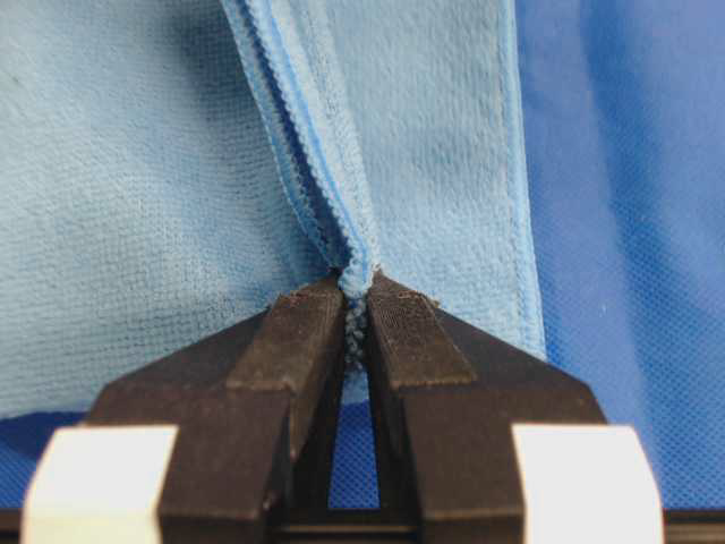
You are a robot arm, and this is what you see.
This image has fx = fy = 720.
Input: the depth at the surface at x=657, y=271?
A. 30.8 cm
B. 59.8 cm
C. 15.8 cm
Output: C
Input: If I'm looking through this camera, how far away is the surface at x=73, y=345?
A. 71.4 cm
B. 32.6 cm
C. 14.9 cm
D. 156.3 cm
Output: C
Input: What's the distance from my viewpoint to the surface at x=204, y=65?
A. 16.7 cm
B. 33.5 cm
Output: A
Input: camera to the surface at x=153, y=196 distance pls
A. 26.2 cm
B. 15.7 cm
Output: B
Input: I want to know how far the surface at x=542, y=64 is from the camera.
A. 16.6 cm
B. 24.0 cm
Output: A
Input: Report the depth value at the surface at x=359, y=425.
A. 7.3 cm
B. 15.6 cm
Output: B
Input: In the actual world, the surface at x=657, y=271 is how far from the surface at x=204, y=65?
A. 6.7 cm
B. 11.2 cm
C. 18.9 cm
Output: B
